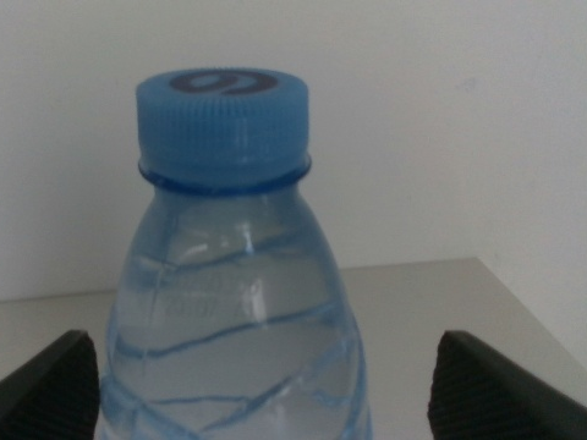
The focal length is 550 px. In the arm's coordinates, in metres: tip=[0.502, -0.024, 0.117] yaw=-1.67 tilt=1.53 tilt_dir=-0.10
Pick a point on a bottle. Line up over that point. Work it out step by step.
Bottle: pixel (234, 347)
Going straight down, the gripper lands: below the image
Offset right in the image ~ -0.012 m
Offset up in the image ~ 0.137 m
Image right, in the arm's axes = (cos(yaw), sin(yaw)) = (cos(-1.67), sin(-1.67)) = (-0.099, -0.995)
Image up, in the arm's axes = (-sin(yaw), cos(yaw)) = (0.995, -0.099)
Move = offset right * image right + offset up * image up = -0.012 * (-0.099, -0.995) + 0.137 * (0.995, -0.099) = (0.138, -0.002) m
New position = tip + move = (0.502, -0.024) + (0.138, -0.002) = (0.640, -0.026) m
Distance to move = sqrt(0.138**2 + (-0.002)**2) = 0.138 m
Already lined up (within 0.02 m)? 0.138 >= 0.02, so no
